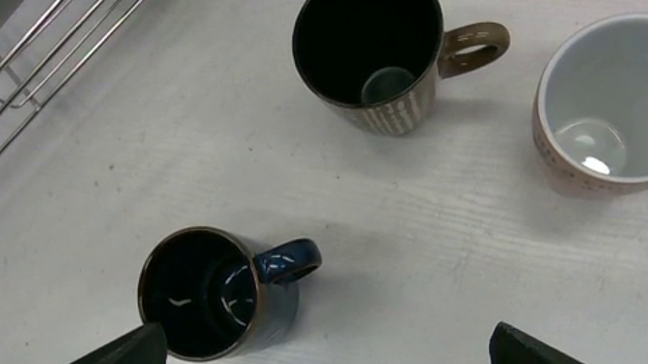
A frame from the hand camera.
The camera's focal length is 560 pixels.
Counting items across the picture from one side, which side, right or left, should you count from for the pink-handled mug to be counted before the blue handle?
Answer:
Right
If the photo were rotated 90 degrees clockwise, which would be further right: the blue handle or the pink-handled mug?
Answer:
The pink-handled mug
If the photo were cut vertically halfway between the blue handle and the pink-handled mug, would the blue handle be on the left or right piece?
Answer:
Left
